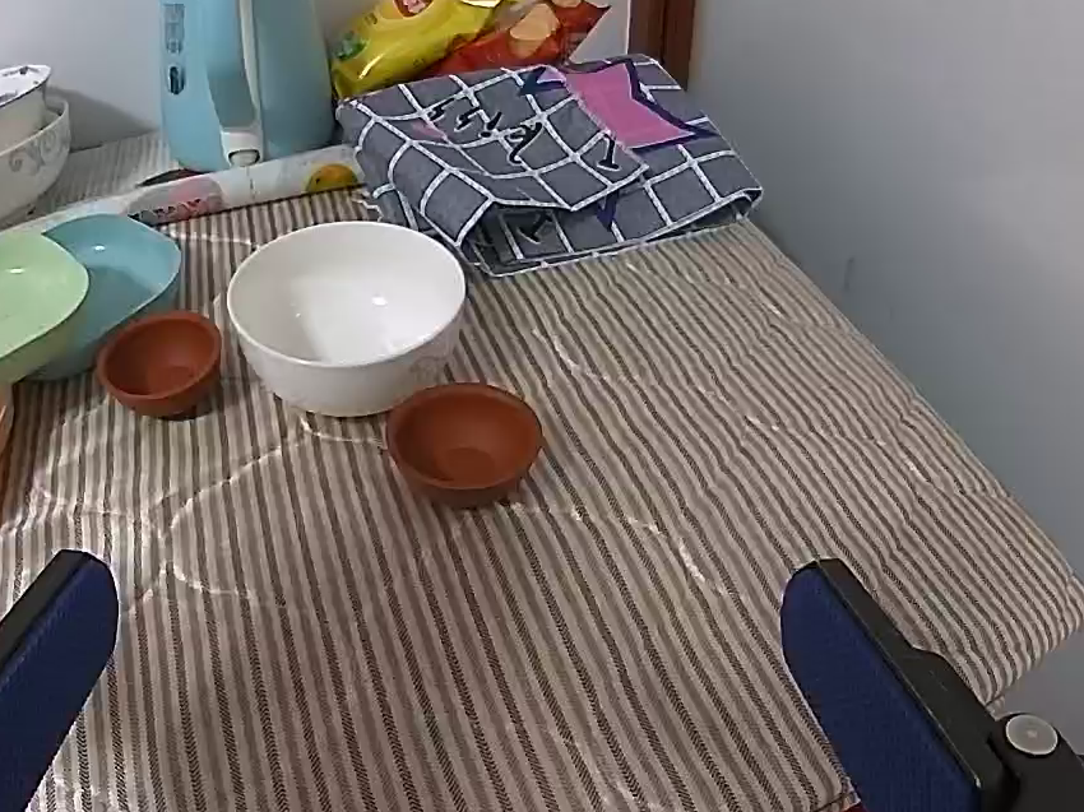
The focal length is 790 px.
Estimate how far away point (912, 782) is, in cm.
6.6
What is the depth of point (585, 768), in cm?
26.2
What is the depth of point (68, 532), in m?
0.346
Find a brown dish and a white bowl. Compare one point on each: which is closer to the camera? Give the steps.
Brown dish: at (466, 442), depth ≈ 37.7 cm
White bowl: at (344, 315), depth ≈ 43.7 cm
Compare the depths: 37.7 < 43.7
Closer: brown dish
